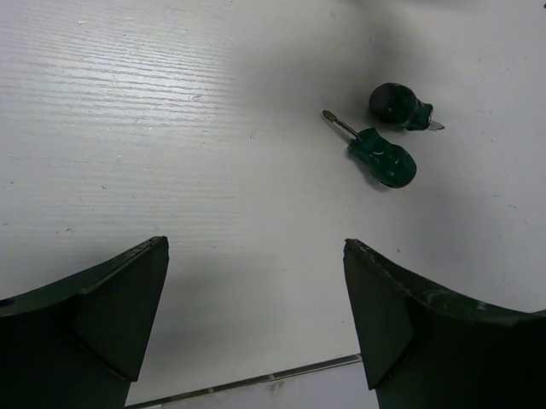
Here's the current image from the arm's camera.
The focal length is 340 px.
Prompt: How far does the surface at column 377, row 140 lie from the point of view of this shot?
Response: 27.7 centimeters

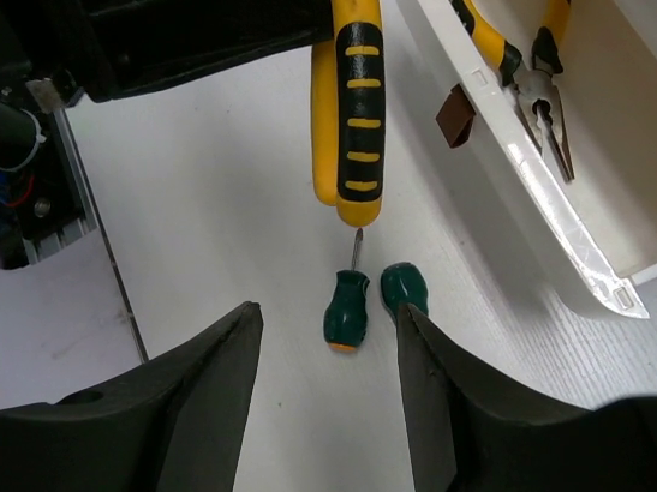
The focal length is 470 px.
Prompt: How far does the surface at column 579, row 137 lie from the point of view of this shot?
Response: 27.0 centimeters

